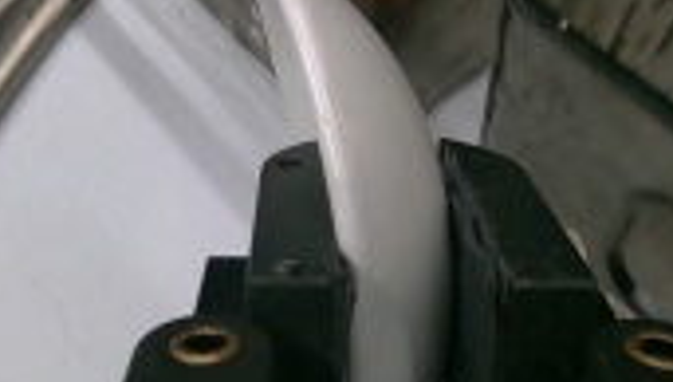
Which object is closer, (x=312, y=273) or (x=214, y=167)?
(x=312, y=273)

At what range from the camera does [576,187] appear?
0.454 feet

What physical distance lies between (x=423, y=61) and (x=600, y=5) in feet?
0.13

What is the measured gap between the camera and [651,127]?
0.373 ft

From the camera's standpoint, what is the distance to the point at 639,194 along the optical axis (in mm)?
125

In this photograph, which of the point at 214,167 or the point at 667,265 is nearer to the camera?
the point at 667,265

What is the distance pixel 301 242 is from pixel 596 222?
7.9 cm

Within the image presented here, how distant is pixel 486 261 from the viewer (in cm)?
7.5

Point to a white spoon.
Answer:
(360, 96)

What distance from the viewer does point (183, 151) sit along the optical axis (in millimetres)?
203

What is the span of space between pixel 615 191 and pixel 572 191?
0.44 inches

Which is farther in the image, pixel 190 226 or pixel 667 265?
pixel 190 226

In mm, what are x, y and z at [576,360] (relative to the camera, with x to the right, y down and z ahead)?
(19, 14, 70)

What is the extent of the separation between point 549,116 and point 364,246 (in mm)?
62

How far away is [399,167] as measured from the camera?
0.280ft

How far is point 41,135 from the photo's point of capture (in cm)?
20.8

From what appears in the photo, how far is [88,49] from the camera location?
0.724 feet

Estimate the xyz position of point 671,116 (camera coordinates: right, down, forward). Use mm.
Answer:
(43, -10, 111)
